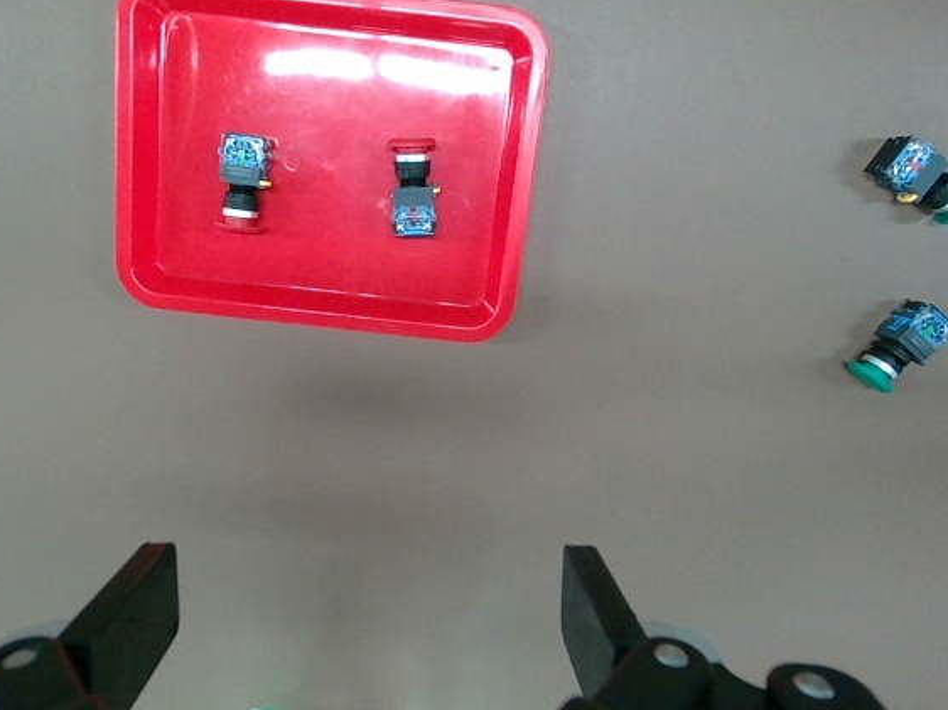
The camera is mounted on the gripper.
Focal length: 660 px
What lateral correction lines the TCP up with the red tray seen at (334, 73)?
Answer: Left by 2.1 inches.
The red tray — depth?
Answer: Approx. 20.8 inches.
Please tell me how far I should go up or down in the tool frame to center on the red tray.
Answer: Up by 8.8 inches.
